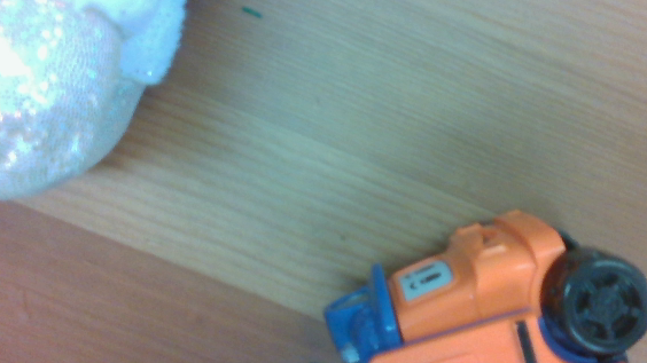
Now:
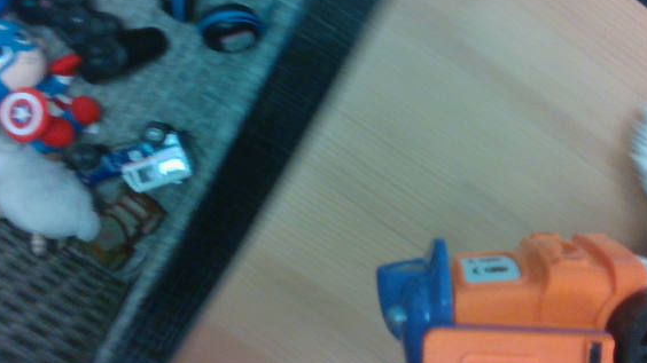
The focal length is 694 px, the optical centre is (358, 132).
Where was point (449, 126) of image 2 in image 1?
out of view
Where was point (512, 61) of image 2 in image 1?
out of view
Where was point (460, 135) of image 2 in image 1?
out of view
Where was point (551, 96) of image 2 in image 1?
out of view
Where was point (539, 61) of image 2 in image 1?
out of view
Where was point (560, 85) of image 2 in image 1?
out of view
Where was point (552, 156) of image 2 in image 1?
out of view
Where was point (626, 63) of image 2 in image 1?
out of view
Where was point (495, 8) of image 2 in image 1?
out of view
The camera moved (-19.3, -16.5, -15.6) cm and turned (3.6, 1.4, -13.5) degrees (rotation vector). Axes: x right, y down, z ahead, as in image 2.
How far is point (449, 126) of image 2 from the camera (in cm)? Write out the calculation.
Match in image 1: out of view, so can't triangulate
Depth by eye ≈ 30.7 cm
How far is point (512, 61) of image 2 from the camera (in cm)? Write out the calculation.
Match in image 1: out of view, so can't triangulate
Depth by eye ≈ 30.8 cm
